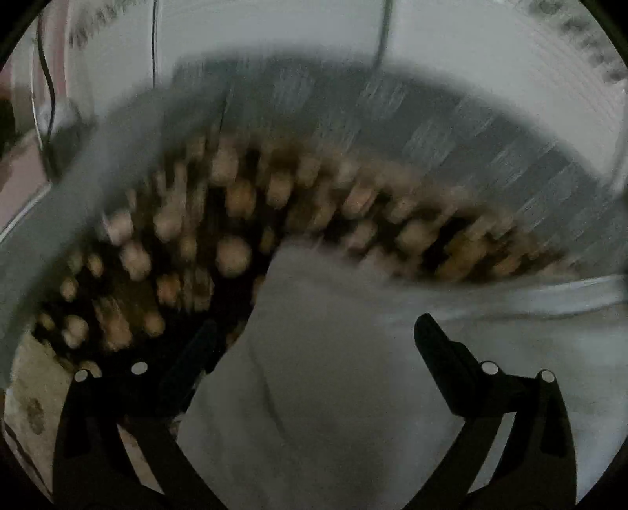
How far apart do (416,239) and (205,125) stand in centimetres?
42.2

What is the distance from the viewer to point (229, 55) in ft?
1.31

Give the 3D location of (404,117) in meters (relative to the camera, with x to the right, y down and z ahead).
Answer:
(0.170, -0.255, 0.382)

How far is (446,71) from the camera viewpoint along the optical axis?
1.482ft

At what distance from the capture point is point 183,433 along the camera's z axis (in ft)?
0.45

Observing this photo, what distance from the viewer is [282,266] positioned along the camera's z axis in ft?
0.90

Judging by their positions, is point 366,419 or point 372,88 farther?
point 372,88

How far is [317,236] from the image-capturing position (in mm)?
314

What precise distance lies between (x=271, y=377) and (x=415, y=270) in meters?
0.22

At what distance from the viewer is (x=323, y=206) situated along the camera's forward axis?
35.0 centimetres

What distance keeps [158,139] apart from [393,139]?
41.2 centimetres

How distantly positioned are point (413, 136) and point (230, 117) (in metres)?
0.39

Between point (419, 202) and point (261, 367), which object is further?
point (419, 202)

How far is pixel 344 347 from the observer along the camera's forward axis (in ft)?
0.70

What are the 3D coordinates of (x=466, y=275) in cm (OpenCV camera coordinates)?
(22.1, 3.4, 30.0)

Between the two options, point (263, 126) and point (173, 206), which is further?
point (263, 126)

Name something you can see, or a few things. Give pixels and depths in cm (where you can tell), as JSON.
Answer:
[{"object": "grey patterned backrest", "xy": [451, 130], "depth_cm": 36.6}, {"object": "white panelled wall", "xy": [274, 28]}, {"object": "thin dark cable", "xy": [47, 79]}, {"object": "dark floral blanket", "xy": [176, 251], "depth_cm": 26.1}, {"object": "pale grey garment", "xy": [314, 392], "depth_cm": 18.1}]

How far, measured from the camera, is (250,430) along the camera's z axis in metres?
0.15
